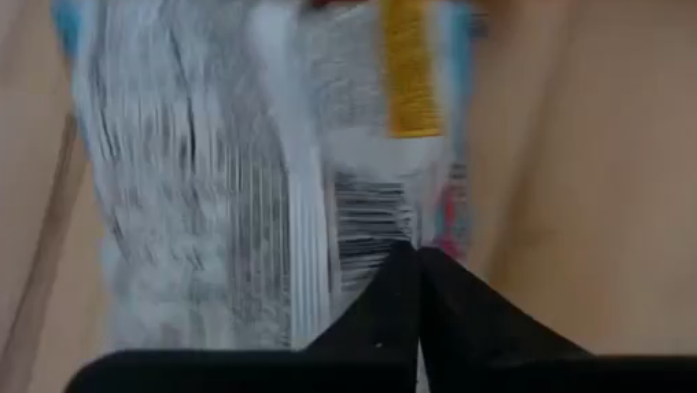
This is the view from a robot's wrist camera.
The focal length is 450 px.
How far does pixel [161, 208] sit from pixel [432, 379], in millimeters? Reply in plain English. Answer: The distance separating pixel [432, 379] and pixel [161, 208] is roughly 92 mm.
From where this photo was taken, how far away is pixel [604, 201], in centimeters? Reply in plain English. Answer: Relative to the camera, pixel [604, 201] sits at a depth of 13.1 cm.
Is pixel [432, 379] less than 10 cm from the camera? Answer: yes
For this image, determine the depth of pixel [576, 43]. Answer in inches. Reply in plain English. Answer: The range from the camera to pixel [576, 43] is 5.1 in.
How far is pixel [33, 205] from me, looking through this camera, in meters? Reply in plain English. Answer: Seen from the camera, pixel [33, 205] lies at a depth of 0.151 m.
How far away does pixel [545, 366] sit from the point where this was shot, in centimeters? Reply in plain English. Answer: The depth of pixel [545, 366] is 4.1 cm.
